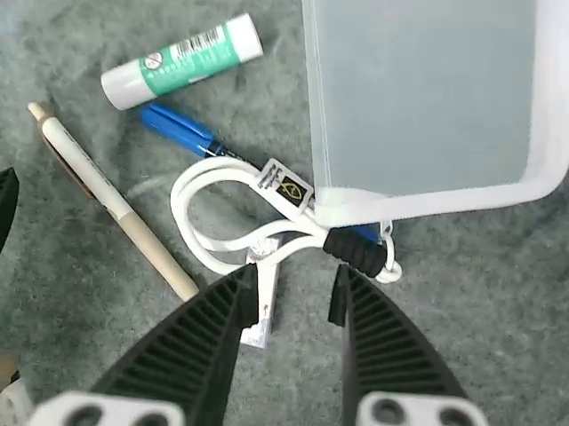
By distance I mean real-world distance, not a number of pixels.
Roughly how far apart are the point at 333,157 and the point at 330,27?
0.067m

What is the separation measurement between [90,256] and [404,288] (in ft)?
0.580

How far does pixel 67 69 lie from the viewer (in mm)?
223

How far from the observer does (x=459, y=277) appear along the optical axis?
0.690ft

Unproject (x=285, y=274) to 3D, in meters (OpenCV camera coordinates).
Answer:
(-0.004, 0.034, 0.220)

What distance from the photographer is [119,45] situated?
21.9cm

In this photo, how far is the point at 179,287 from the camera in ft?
0.709

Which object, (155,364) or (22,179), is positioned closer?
(155,364)

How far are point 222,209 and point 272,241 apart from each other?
3.7 centimetres

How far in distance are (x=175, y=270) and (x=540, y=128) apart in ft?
0.663

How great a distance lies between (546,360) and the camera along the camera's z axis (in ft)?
0.685

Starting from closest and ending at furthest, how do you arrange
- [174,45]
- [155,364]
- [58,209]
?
[155,364] < [174,45] < [58,209]

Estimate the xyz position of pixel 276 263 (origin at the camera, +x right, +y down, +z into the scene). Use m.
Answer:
(-0.009, 0.025, 0.203)

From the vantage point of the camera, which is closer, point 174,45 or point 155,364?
point 155,364

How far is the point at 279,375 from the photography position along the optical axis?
22.6 cm

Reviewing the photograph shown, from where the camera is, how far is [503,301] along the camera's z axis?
0.685 feet

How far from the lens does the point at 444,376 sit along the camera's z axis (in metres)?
0.086

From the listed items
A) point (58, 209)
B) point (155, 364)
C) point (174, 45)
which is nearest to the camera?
point (155, 364)

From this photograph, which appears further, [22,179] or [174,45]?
[22,179]

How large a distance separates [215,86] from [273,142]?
0.043 m

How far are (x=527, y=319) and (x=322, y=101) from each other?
0.156m

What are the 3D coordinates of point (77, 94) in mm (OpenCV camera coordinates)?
(-120, -66, 223)

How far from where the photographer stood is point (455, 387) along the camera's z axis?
0.083m
